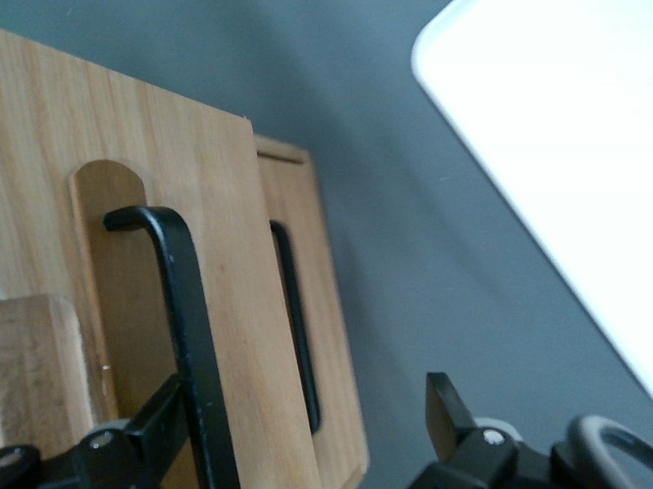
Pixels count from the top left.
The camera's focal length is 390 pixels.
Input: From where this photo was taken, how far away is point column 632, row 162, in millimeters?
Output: Approximately 292 mm.
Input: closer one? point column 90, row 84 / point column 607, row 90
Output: Pretty sure it's point column 90, row 84.
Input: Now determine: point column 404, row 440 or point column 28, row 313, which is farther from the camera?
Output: Point column 404, row 440, I'd say.
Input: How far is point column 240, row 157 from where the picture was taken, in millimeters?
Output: 233 mm, roughly.
